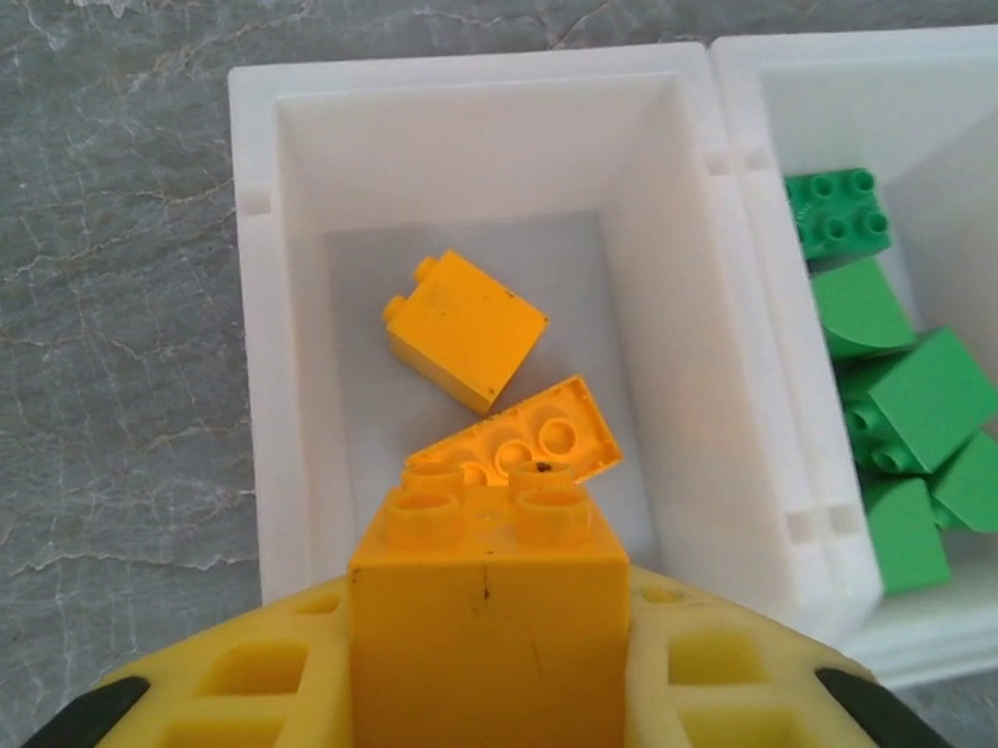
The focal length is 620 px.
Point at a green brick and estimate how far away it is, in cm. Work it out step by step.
Location: (836, 211)
Edge pixels: (832, 172), (843, 254)
Span in the image = sqrt((843 - 832)^2 + (254 - 172)^2) = 83 px
True span: about 3.0 cm
Depth = focal length * true span / span in the image = 620 * 3.0 / 83 = 22.4 cm
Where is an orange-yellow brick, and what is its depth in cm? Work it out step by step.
Location: (462, 331)
Edge pixels: (412, 294), (516, 368)
Span in the image = sqrt((516 - 412)^2 + (368 - 294)^2) = 128 px
True span: about 3.8 cm
Depth = focal length * true span / span in the image = 620 * 3.8 / 128 = 18.4 cm
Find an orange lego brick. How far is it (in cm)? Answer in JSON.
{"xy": [559, 424], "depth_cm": 19.8}
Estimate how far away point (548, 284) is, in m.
0.220
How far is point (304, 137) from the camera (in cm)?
15.3
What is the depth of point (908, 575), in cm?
17.9
